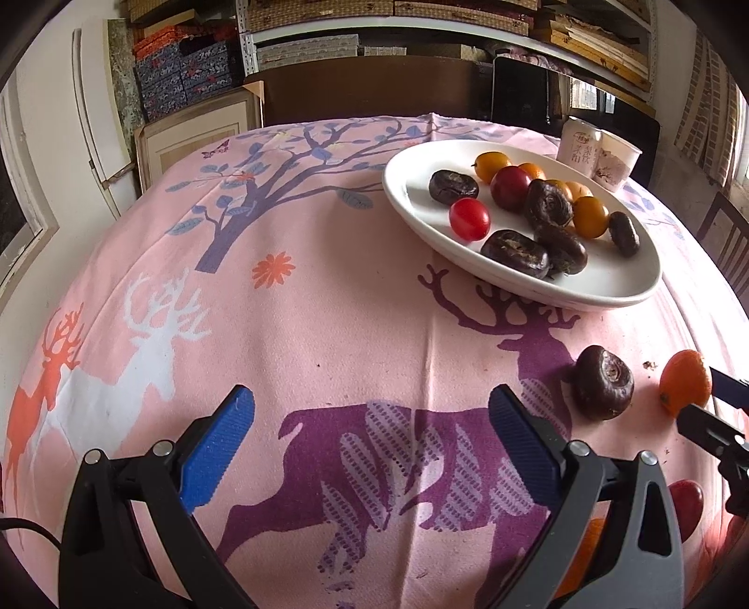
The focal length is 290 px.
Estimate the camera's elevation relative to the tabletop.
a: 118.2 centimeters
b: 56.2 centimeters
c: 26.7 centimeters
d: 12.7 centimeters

d: 12.7 centimeters

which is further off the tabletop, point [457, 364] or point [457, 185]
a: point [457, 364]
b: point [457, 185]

b: point [457, 185]

